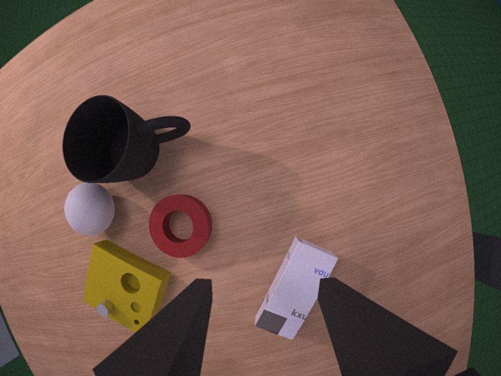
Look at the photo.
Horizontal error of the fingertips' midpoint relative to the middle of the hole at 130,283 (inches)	6
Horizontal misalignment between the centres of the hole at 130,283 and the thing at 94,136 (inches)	6
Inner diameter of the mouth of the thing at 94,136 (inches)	3
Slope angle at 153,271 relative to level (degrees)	90
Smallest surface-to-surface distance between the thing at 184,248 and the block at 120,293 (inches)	1
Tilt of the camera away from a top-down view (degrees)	3
